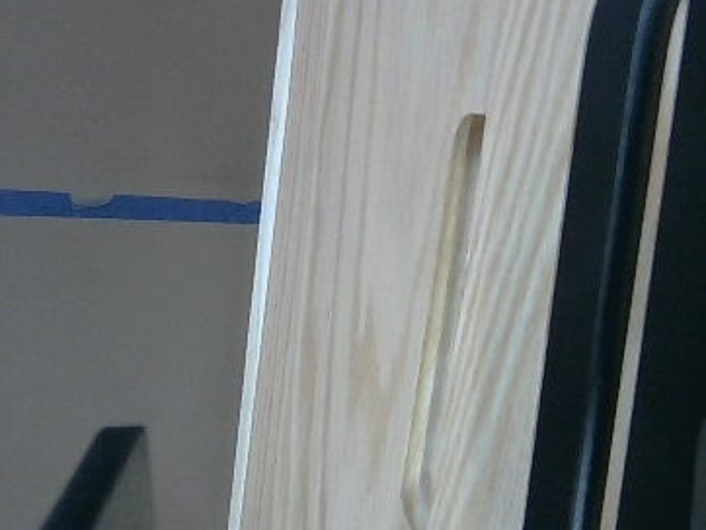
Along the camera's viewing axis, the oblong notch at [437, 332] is 0.26 meters out.
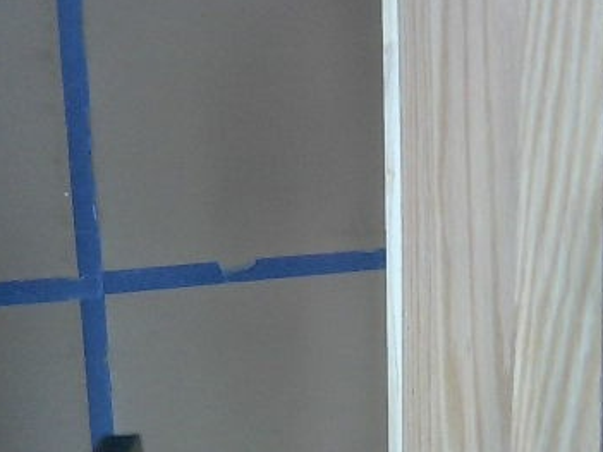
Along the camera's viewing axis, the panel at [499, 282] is 0.28 meters out.
